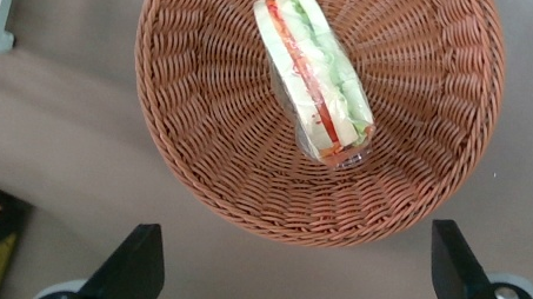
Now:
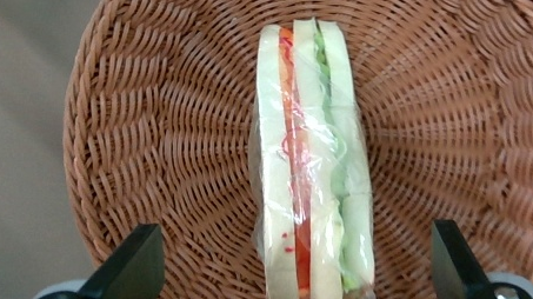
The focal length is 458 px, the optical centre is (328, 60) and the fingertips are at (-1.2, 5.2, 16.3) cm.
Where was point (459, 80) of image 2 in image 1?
out of view
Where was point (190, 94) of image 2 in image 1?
[219, 69]
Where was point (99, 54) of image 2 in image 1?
[150, 60]
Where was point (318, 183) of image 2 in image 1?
[322, 81]
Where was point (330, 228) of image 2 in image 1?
[338, 103]
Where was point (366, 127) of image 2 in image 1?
[346, 46]
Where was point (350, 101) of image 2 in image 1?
[327, 29]
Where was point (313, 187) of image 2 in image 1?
[320, 84]
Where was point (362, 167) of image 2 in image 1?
[347, 64]
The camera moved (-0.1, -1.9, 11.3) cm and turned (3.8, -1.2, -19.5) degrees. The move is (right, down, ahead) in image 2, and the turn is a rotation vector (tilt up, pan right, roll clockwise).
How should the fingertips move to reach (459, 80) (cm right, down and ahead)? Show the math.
Same point in image 1: out of view, so can't triangulate
Depth by eye: about 27.8 cm
Right of the camera = (x - centre x) * depth / focal length = (459 - 328) * 27.8 / 458 = 8.0 cm
Down from the camera = (y - centre y) * depth / focal length = (80 - 60) * 27.8 / 458 = 1.2 cm
Offset = (right, down, depth) - fingertips = (8.0, 1.2, 27.8) - (-1.2, 5.2, 16.3) = (9.2, -4.0, 11.5) cm
Is that point where the fingertips would close? no
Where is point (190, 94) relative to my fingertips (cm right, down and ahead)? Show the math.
Same point in image 1: (219, 69)
Lens distortion: small
Corrected for the turn = (219, 69) rotated by (-3.8, 1.2, 19.5) degrees = (227, 64)
Disparity in x = 227 - 190 = 37 px
Pixels from centre = 227 - 328 = -101 px
Depth = (focal length * move right - pixels from centre * move ahead) / disparity = (458 * (-0.1) - (-101) * 11.3) / 37 = (-45.8 - (-1141.3)) / 37 = 1095.5 / 37 = 29.6 cm
Right of the camera = (x - centre x) * depth / focal length = (190 - 328) * 29.6 / 458 = -8.9 cm
Down from the camera = (y - centre y) * depth / focal length = (94 - 60) * 29.6 / 458 = 2.2 cm
Offset = (right, down, depth) - fingertips = (-8.9, 2.2, 29.6) - (-1.2, 5.2, 16.3) = (-7.7, -3.0, 13.3) cm
Is that point where the fingertips would close? no
